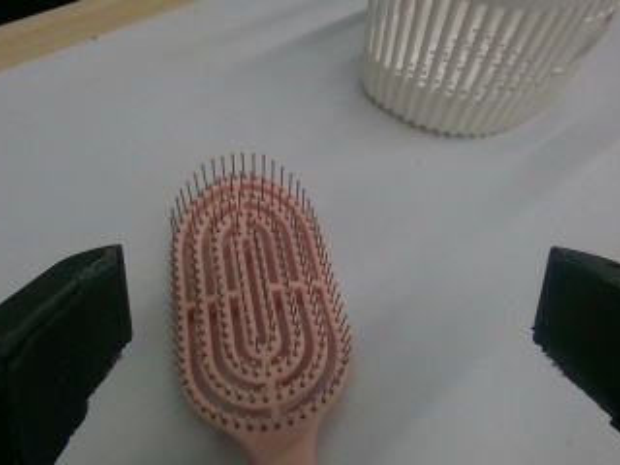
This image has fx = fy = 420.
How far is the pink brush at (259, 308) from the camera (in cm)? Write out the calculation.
Real span: about 7.5 cm
Opposite edges: (173, 312), (341, 306)
Span in the image = sqrt((341 - 173)^2 + (312 - 306)^2) = 168 px
Distance = focal length * real span / span in the image = 420 * 7.5 / 168 = 18.8 cm
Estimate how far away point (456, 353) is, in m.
0.187
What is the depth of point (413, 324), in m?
0.194
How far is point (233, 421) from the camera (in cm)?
15.1
